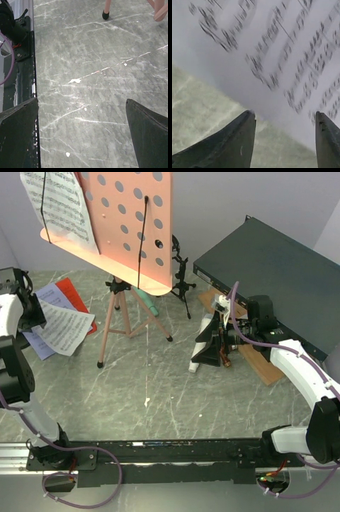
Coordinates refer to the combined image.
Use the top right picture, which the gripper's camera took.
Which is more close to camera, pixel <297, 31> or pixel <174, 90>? pixel <297, 31>
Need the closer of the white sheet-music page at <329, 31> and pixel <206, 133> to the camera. white sheet-music page at <329, 31>
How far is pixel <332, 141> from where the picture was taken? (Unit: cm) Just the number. 10.2
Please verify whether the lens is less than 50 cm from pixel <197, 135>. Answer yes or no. Yes
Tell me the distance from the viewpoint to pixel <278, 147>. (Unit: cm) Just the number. 28.1
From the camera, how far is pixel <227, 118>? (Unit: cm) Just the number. 27.6
